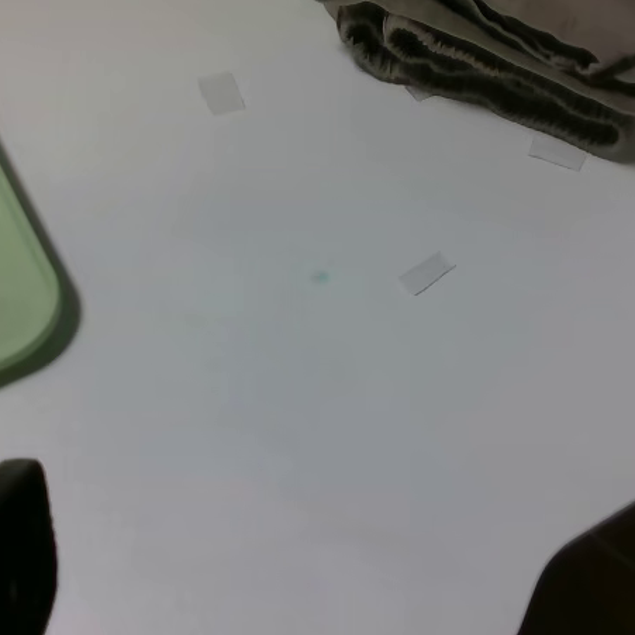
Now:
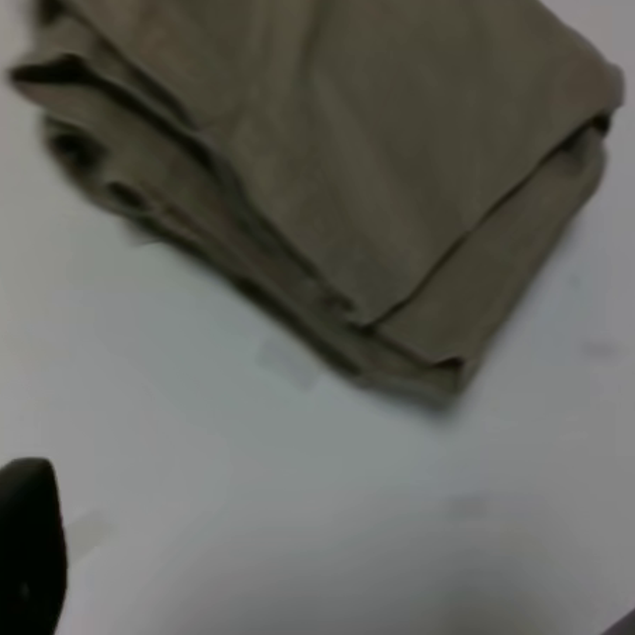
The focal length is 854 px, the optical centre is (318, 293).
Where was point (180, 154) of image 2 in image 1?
out of view
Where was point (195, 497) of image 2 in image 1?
[499, 246]
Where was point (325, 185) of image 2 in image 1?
[550, 3]
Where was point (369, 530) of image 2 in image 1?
out of view
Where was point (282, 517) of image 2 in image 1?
[574, 254]
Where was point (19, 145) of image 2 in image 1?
[324, 56]
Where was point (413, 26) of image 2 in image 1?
out of view
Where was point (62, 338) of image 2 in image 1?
[378, 161]
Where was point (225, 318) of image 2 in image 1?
[496, 134]
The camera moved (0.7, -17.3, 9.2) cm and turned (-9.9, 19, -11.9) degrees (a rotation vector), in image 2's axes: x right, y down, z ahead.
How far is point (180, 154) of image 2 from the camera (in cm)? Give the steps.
In image 1: out of view, so can't triangulate
Estimated depth ≈ 32.1 cm
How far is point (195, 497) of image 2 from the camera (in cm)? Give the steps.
In image 1: (499, 246)
Lens distortion: small
Corrected for the turn = (499, 246) rotated by (9.9, -19, 11.9) degrees = (236, 106)
Parallax in y = 106 - 497 = -391 px
Pixels from centre = 106 - 293 = -187 px
Depth = (focal length · move down - pixels from centre · move ahead) / parallax = (854 · (-17.3) - (-187) · 9.2) / (-391) = (-14774.2 - (-1720.4)) / (-391) = -13053.8 / (-391) = 33.4 cm
